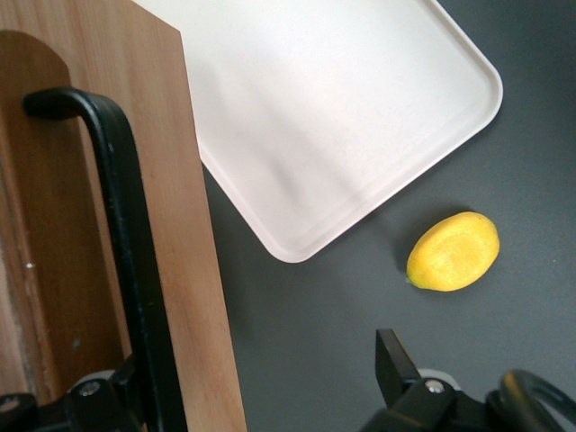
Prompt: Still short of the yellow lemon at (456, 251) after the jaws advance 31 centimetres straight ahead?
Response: No

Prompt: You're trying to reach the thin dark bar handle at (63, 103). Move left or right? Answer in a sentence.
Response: To grasp the thin dark bar handle at (63, 103), the jaws have to slide left.

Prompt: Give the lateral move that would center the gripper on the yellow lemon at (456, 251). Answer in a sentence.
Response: Lining my fingers up with the yellow lemon at (456, 251) takes a sideways move of 148 millimetres right.

